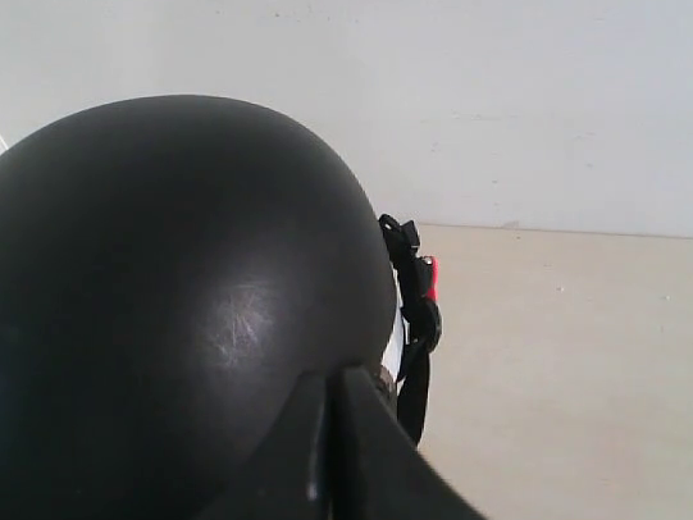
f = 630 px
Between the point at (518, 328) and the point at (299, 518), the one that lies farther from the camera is the point at (518, 328).
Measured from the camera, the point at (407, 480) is 3 inches away.
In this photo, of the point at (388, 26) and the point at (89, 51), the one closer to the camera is the point at (388, 26).
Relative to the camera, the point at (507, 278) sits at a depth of 28 inches.
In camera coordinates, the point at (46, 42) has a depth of 33 inches.
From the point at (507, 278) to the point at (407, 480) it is 26 inches.
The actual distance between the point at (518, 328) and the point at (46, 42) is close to 28 inches.
